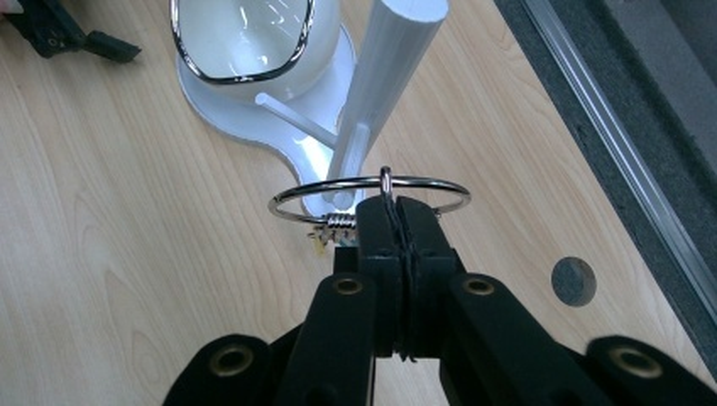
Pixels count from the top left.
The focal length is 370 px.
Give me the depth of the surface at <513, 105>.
39.5 cm
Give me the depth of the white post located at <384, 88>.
13.3 cm
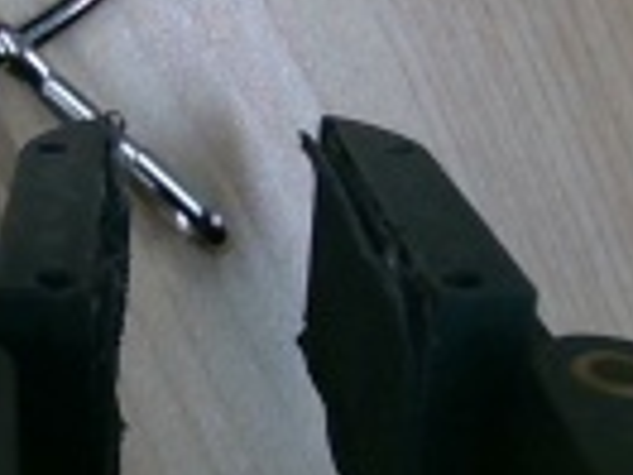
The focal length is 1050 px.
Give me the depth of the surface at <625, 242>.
14.7 cm
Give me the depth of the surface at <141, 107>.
12.6 cm
